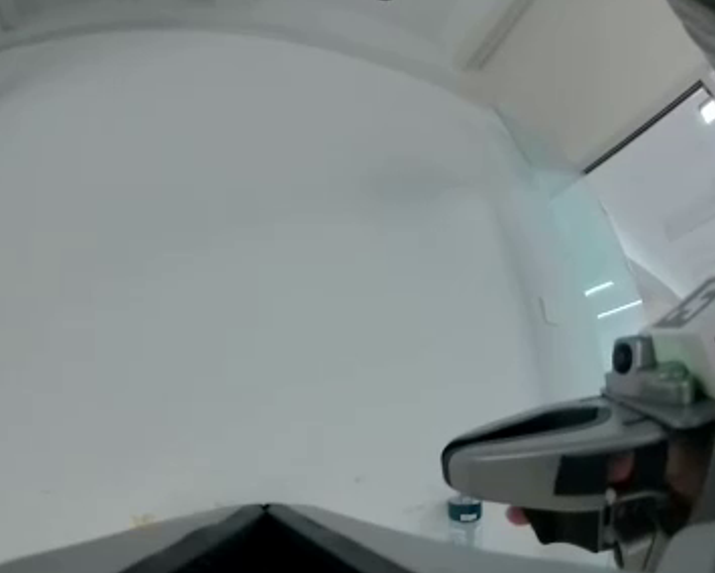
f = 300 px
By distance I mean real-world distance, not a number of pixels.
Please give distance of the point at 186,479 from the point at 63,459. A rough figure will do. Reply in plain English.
Taking depth into account, the point at 186,479 and the point at 63,459 are 8 inches apart.
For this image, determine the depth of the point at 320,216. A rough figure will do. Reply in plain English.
The z-distance from the camera to the point at 320,216 is 27 inches.
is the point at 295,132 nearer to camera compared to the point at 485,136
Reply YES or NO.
YES
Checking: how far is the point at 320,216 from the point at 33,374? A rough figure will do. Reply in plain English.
Going straight from the point at 320,216 to the point at 33,374 covers 26 inches.
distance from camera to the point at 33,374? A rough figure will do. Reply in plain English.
Relative to the camera, the point at 33,374 sits at a depth of 12 inches.
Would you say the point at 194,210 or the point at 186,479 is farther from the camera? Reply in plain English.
Between the point at 194,210 and the point at 186,479, the greater distance from the camera belongs to the point at 194,210.
